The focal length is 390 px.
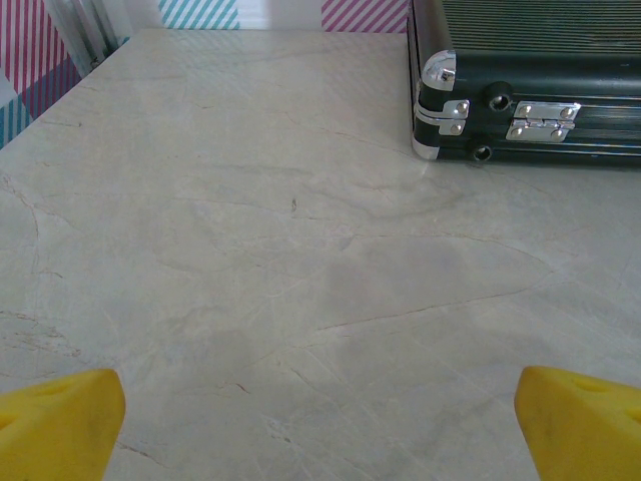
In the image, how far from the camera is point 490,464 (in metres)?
0.137

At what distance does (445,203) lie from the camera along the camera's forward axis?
226mm

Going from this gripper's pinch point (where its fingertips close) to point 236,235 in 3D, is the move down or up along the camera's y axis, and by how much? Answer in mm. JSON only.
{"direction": "up", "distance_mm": 38}

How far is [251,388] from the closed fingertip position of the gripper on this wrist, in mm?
76

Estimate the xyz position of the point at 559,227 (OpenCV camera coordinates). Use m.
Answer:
(0.132, -0.007, 0.210)

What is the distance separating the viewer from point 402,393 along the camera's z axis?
15.6 cm

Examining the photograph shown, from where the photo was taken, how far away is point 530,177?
0.778 ft

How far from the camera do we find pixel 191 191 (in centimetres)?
24.3

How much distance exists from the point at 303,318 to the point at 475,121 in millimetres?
144

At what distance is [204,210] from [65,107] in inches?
7.58

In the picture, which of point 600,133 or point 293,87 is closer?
point 600,133

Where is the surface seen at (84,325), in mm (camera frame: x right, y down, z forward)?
(-108, 39, 183)

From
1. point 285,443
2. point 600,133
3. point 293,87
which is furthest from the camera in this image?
point 293,87

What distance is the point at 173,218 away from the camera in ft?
0.748

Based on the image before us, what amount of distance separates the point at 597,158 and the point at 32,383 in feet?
1.012

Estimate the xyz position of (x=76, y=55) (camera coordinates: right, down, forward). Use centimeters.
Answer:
(-26.5, -20.7, 43.3)

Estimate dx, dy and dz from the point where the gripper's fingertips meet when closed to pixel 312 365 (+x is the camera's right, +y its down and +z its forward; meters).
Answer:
(-0.002, 0.017, 0.072)

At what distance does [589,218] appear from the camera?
214 mm

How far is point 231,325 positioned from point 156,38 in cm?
36.7

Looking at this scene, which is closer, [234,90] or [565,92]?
[565,92]

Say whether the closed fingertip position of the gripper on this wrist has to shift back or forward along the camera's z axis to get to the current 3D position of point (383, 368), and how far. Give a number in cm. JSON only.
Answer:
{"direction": "forward", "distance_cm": 7.0}

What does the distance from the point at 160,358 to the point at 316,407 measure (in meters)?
0.071

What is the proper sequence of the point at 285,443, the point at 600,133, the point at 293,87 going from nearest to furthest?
the point at 285,443 → the point at 600,133 → the point at 293,87

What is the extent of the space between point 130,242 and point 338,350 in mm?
130

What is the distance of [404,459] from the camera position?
0.459ft

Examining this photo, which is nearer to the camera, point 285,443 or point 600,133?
point 285,443

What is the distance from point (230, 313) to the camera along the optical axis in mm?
184
